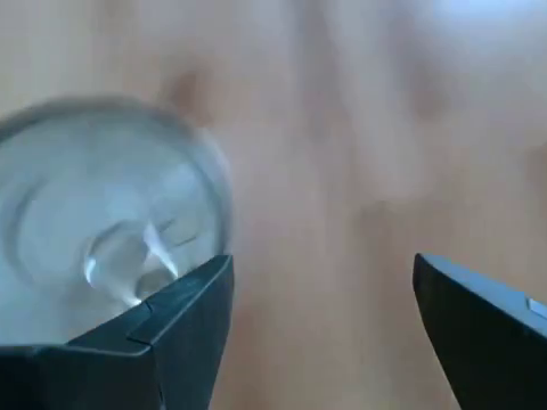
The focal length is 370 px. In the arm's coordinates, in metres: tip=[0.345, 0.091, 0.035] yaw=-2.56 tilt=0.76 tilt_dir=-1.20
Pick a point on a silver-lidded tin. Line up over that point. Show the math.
Silver-lidded tin: at (78, 201)
Where the gripper would land: (297, 291)
Error right in the picture ≈ -0.089 m
Error up in the picture ≈ 0.032 m
Picture right, in the arm's axes = (cos(yaw), sin(yaw)) = (cos(-2.56), sin(-2.56)) = (-0.836, -0.549)
Picture up, in the arm's axes = (-sin(yaw), cos(yaw)) = (0.549, -0.836)
Move = error right × picture right + error up × picture up = -0.089 × (-0.836, -0.549) + 0.032 × (0.549, -0.836) = (0.092, 0.022) m
Goal = tip + move = (0.345, 0.091) + (0.092, 0.022) = (0.437, 0.113) m
Distance to move = √(0.092² + 0.022²) = 0.095 m
Lined up already (within 0.02 m)? 0.095 ≥ 0.02, so no
